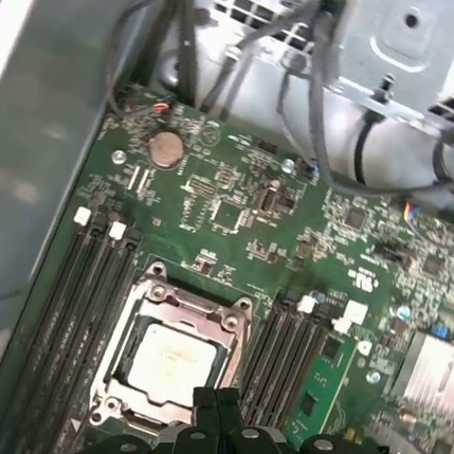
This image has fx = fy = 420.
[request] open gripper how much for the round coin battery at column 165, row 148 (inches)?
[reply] That'd be about 0.8 in.
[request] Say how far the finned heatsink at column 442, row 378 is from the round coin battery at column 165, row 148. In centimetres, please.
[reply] 21.6 cm
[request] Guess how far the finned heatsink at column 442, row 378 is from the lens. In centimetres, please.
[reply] About 25.1 cm.
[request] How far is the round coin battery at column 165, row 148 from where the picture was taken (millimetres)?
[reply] I'd estimate 242 mm.
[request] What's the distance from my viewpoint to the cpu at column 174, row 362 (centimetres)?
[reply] 24.0 cm, roughly.
